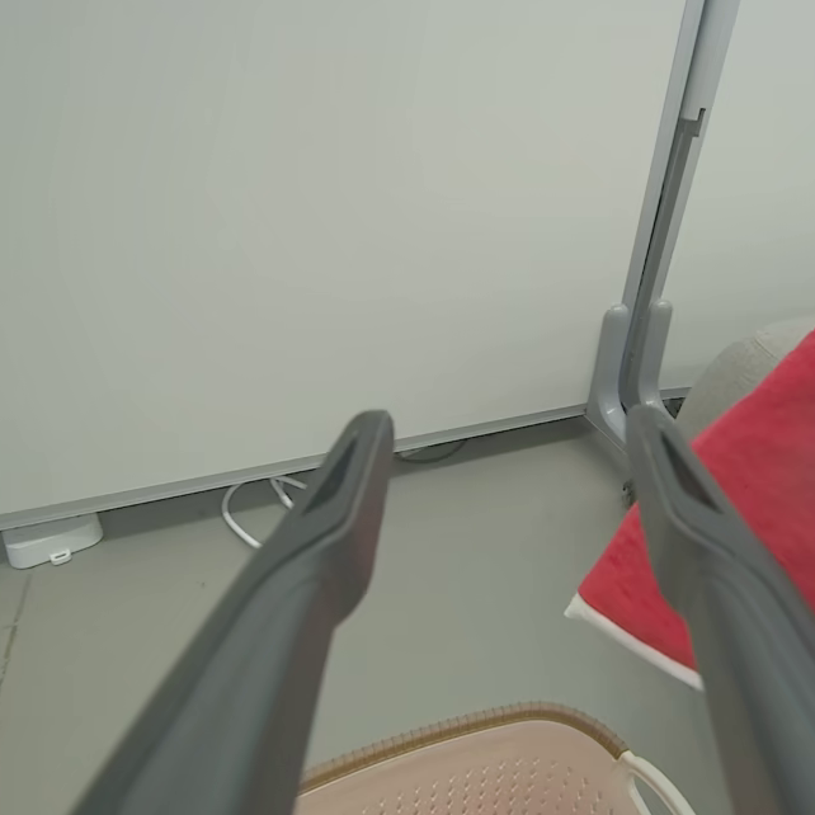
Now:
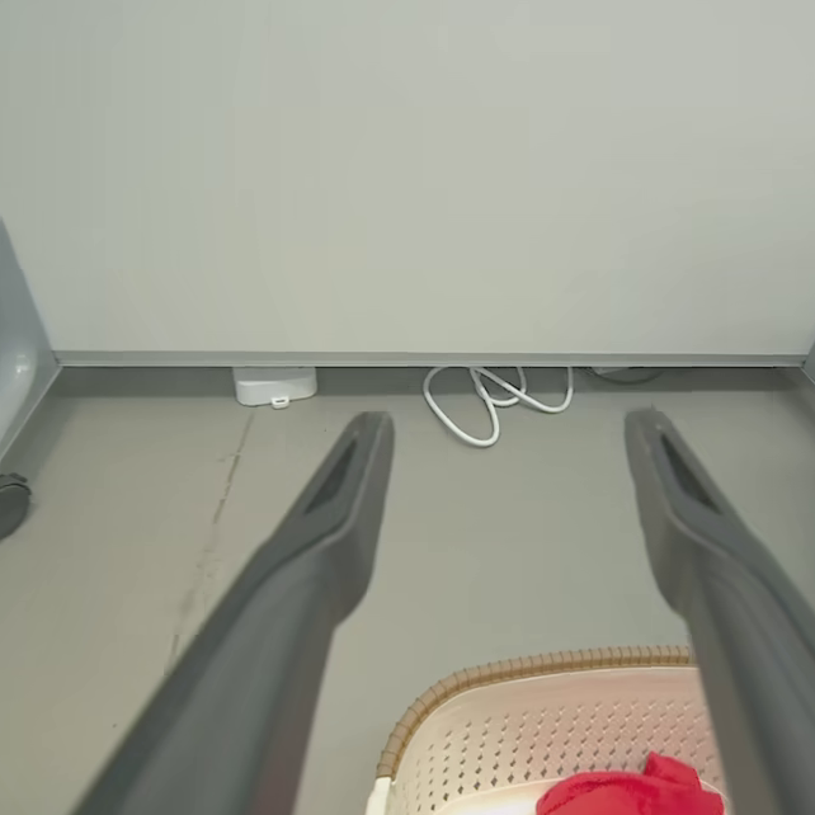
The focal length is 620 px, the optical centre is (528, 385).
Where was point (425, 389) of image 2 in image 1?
[224, 509]
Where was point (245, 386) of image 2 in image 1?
[18, 549]
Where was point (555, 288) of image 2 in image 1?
[333, 389]
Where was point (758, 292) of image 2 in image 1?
[527, 358]
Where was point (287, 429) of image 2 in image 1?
[72, 585]
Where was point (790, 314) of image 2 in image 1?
[563, 370]
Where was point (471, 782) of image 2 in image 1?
out of view
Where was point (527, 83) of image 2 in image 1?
[258, 211]
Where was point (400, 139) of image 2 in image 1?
[138, 278]
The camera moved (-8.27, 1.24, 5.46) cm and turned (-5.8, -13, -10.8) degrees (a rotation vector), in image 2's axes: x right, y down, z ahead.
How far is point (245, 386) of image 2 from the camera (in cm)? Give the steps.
Match in image 1: (18, 549)
Lens distortion: too large to triangulate
Depth by eye ≈ 72.4 cm
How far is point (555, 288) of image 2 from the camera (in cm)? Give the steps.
Match in image 1: (333, 389)
Lens distortion: small
With the camera's turn undone = (333, 389) rotated by (5.8, 13, 10.8) degrees = (487, 305)
Parallax in x = 487 − 555 = -68 px
Pixels from centre = 487 − 528 = -41 px
Depth = (focal length × move right − pixels from centre × move ahead) ÷ parallax = (620 × (-8.27) − (-41) × 5.46) ÷ (-68) = (-5127.4 − (-223.86)) ÷ (-68) = -4903.54 ÷ (-68) = 72.1 cm
